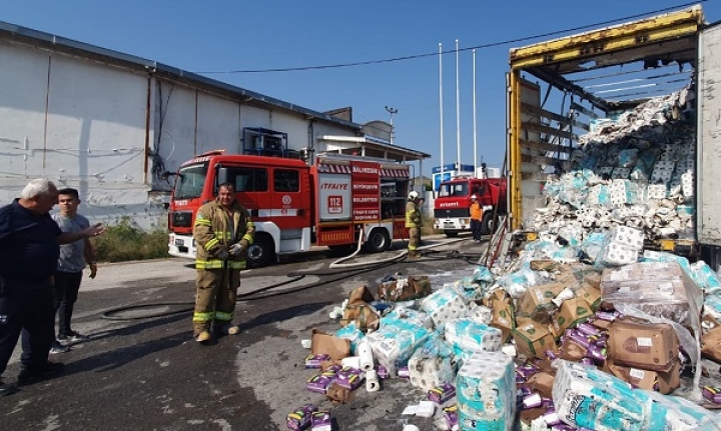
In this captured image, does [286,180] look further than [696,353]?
Yes

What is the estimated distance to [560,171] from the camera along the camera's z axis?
23.7 ft

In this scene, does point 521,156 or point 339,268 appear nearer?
point 521,156

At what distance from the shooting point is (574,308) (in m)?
3.55

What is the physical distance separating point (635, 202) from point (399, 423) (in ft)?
17.6

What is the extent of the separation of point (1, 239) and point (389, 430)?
10.6 feet

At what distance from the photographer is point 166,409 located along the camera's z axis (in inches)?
118

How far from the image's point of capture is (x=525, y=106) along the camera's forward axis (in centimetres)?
633

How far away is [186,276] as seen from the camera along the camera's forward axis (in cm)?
845

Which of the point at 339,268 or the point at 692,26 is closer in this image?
the point at 692,26

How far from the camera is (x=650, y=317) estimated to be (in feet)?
10.5

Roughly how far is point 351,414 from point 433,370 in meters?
0.68

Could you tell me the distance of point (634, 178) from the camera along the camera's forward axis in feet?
21.1

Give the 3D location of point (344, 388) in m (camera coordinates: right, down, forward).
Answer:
(-0.12, 1.29, 3.08)

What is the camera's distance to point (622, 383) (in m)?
2.51

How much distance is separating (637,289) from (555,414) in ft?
6.02

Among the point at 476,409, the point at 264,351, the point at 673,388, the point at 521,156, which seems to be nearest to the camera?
the point at 476,409

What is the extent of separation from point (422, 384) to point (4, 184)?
1291 centimetres

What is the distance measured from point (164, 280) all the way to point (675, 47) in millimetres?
9250

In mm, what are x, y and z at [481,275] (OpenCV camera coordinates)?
(1484, 739, 5062)

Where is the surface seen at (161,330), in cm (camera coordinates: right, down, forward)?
(-232, 134, 480)

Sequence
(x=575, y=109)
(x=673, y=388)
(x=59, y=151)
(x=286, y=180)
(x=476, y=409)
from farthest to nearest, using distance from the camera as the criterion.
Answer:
1. (x=59, y=151)
2. (x=286, y=180)
3. (x=575, y=109)
4. (x=673, y=388)
5. (x=476, y=409)

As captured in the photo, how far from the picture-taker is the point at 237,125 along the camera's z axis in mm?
17000
